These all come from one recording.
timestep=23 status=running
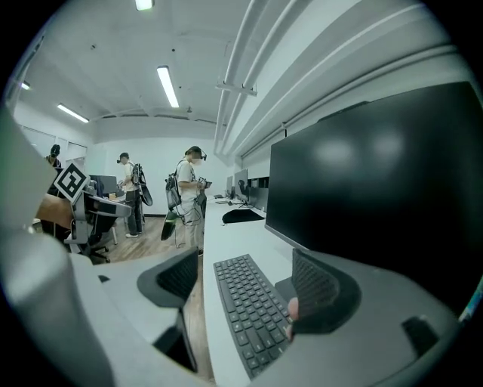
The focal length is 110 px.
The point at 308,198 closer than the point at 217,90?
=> yep
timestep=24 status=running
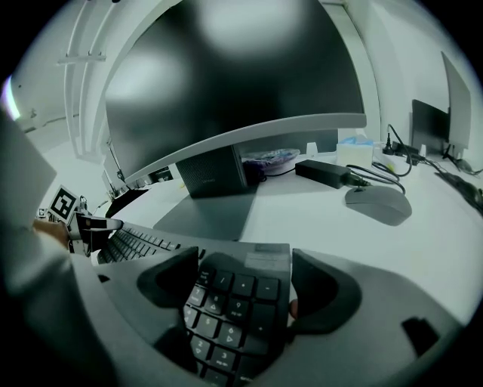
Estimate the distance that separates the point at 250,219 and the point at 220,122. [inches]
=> The distance is about 5.8 inches.
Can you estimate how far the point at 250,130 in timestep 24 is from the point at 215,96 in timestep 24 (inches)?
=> 2.3 inches
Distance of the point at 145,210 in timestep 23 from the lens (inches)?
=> The depth is 119.4 inches.
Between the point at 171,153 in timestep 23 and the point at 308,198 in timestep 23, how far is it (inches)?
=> My estimate is 161.5 inches.
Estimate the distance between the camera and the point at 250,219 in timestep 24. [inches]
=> Depth: 7.3 inches.
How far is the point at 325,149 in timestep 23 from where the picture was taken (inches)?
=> Roughly 8.3 inches.
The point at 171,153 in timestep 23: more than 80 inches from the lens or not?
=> yep
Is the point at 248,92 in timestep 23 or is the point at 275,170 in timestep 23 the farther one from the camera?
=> The more distant is the point at 248,92 in timestep 23.
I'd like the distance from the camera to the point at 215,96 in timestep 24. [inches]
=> It's 4.3 inches away.
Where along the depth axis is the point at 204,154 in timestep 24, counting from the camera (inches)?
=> Around 8.9 inches.
